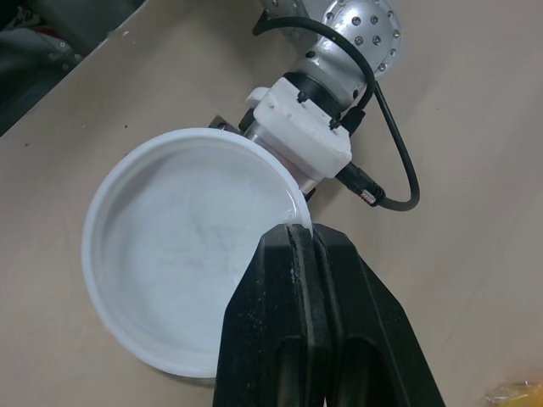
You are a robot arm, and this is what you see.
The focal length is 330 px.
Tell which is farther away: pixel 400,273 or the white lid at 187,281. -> pixel 400,273
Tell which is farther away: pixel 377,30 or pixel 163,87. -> pixel 163,87
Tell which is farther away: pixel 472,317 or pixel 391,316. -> pixel 472,317
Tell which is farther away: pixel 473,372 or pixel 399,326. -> pixel 473,372
